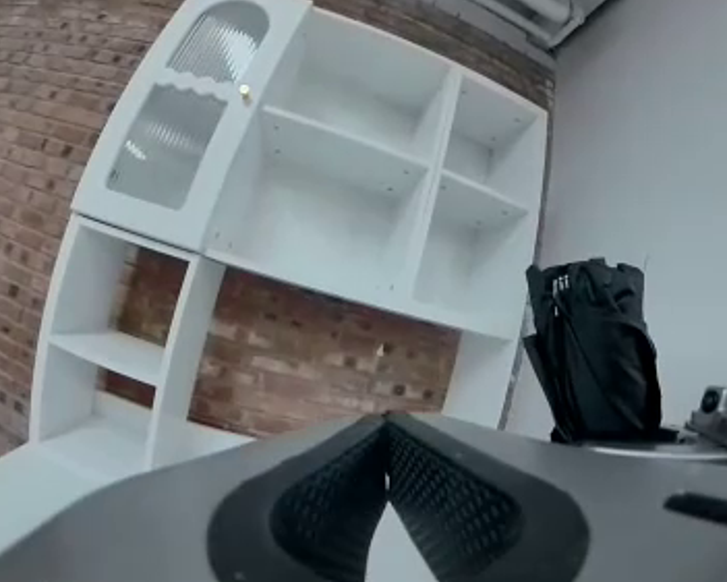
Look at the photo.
Q1. what depth is pixel x=500, y=185 at
I need it in m.
A1. approximately 0.871 meters

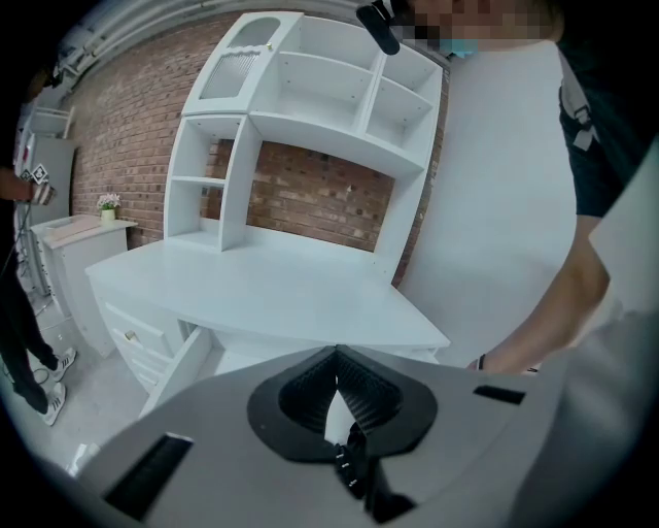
Q2. what depth is the white desk at pixel x=258, y=289 at
I need it in m.
A2. approximately 0.373 meters

